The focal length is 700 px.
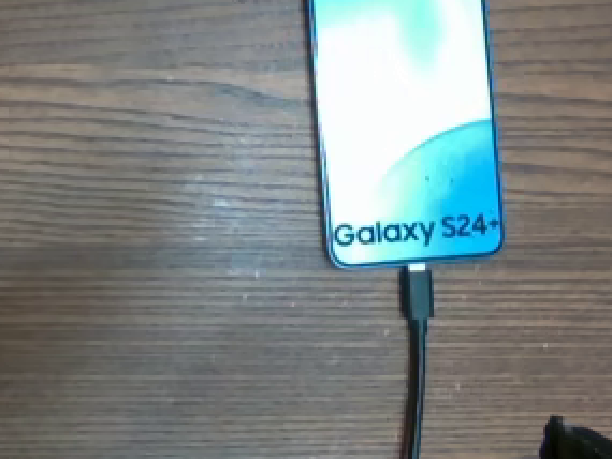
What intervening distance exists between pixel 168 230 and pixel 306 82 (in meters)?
0.084

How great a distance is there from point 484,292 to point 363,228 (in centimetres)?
6.2

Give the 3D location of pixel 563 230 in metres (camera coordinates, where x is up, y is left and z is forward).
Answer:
(0.000, -0.110, 0.318)

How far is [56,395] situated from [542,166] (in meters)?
0.227

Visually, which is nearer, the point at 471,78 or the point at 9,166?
the point at 9,166

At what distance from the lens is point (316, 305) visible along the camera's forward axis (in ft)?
0.968

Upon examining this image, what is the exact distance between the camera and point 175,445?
28.3 centimetres

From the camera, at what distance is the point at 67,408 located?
274 millimetres

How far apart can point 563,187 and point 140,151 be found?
18.3 cm

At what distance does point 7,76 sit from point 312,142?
12.8 cm

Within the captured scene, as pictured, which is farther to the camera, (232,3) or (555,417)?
(555,417)

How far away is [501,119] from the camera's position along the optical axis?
1.025ft

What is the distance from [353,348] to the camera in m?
0.299

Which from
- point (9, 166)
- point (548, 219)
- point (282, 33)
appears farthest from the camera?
point (548, 219)

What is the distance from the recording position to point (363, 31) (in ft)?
0.955

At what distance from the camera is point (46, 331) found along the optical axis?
0.272m

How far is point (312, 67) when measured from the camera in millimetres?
293

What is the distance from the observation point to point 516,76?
314mm

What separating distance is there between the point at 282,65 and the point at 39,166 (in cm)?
10.8

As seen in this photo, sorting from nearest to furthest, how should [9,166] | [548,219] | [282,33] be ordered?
[9,166] → [282,33] → [548,219]

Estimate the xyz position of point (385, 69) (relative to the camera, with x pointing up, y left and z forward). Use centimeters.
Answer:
(6.6, -3.2, 29.3)

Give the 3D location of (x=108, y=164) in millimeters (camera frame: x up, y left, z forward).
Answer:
(27, 81, 277)
